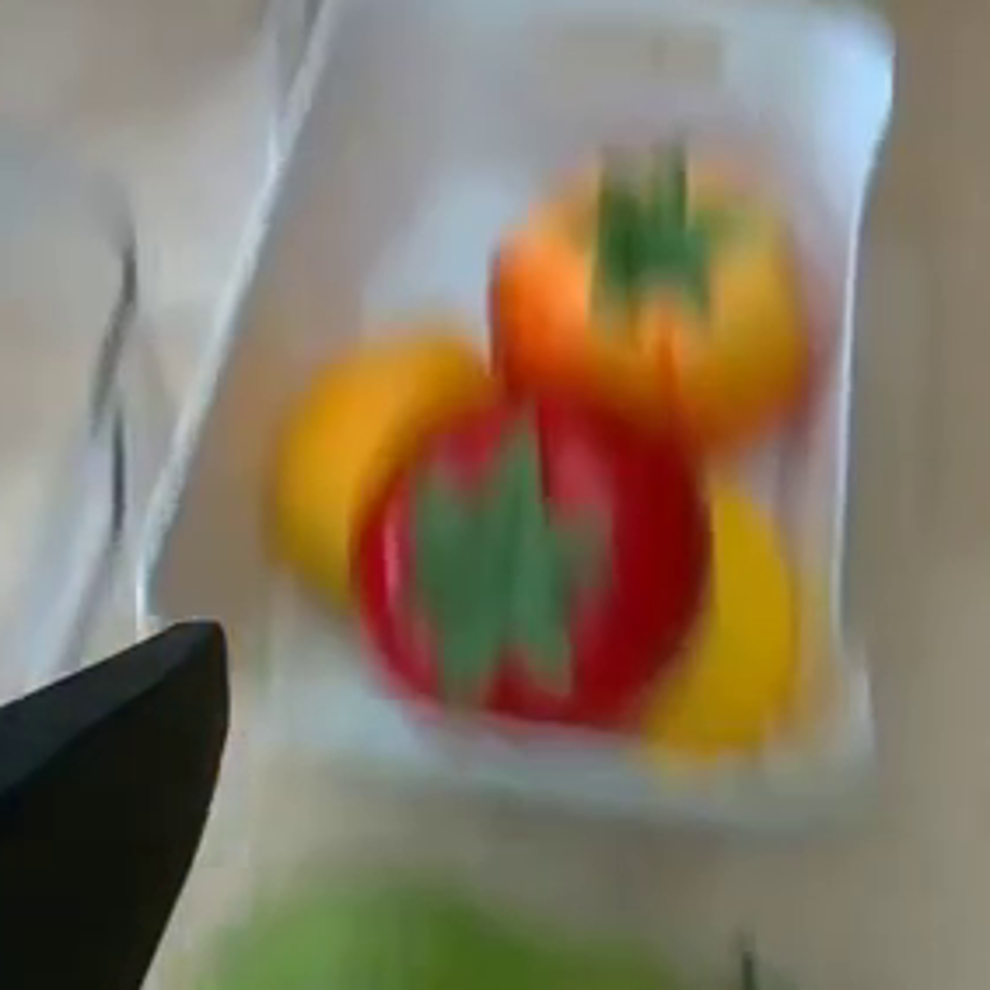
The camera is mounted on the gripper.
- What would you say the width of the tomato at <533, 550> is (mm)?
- 60 millimeters
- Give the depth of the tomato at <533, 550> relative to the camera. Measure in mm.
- 190 millimeters
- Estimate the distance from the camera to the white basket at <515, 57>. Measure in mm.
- 308 millimeters
